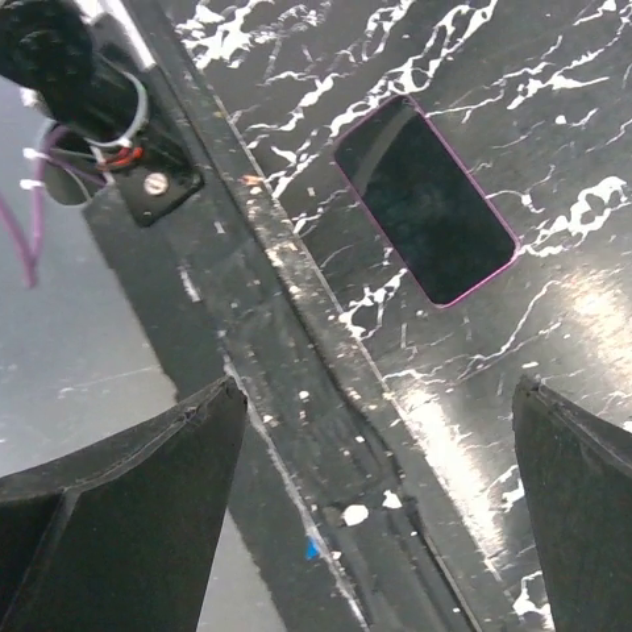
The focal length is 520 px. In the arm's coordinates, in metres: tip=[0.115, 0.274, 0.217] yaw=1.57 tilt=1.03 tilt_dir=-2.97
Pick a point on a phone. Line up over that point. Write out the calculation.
Phone: pixel (425, 198)
Going straight down, the gripper lands at: (465, 391)
Gap right in the picture ≈ -0.023 m
Gap up in the picture ≈ 0.134 m
Picture right, in the arm's axes = (cos(yaw), sin(yaw)) = (cos(1.57), sin(1.57)) = (0.001, 1.000)
Picture up, in the arm's axes = (-sin(yaw), cos(yaw)) = (-1.000, 0.001)
Move = gap right × picture right + gap up × picture up = -0.023 × (0.001, 1.000) + 0.134 × (-1.000, 0.001) = (-0.134, -0.023) m
New position = tip + move = (0.115, 0.274) + (-0.134, -0.023) = (-0.019, 0.251) m
Distance to move = √((-0.134)² + (-0.023)²) = 0.136 m
Lined up to begin with (within 0.02 m)? 0.136 ≥ 0.02, so no
